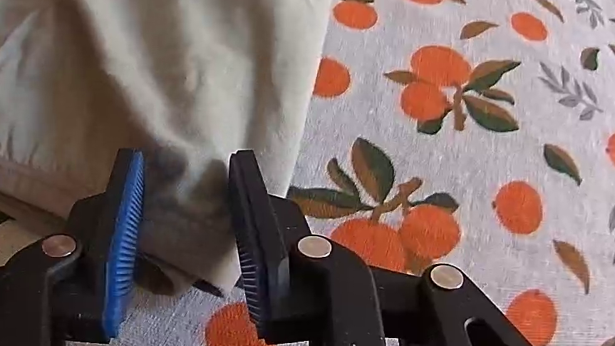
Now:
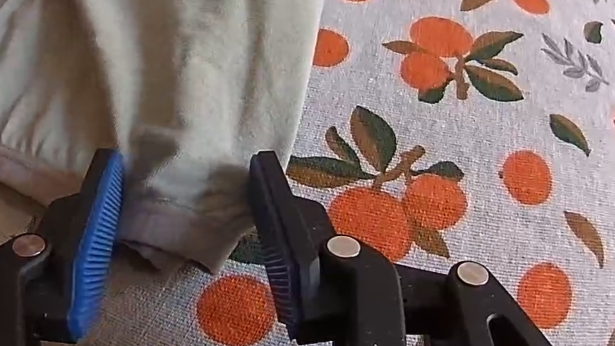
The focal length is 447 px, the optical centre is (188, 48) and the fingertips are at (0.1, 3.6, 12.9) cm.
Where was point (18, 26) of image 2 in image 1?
[31, 53]
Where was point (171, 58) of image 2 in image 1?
[181, 83]
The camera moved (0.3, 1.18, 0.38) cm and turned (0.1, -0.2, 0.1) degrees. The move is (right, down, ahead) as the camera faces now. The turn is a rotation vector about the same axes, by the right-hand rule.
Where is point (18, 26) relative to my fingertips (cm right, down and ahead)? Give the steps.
Match in image 1: (31, 53)
Lens distortion: small
Corrected for the turn = (31, 53) rotated by (-0.1, 0.2, -0.1) degrees = (33, 54)
Disparity in y = 54 - 26 = 28 px
Pixels from centre = 54 - 48 = 6 px
Depth = (focal length · move down - pixels from centre · move ahead) / disparity = (447 · 1.18 - 6 · 0.38) / 28 = (527.46 - 2.28) / 28 = 525.18 / 28 = 18.8 cm
Right of the camera ≈ -7.6 cm
Down from the camera ≈ -0.9 cm
From the fingertips = (right, down, depth) - fingertips = (-7.6, -0.9, 18.8) - (0.1, 3.6, 12.9) = (-7.7, -4.5, 5.9) cm
Between the fingers? no
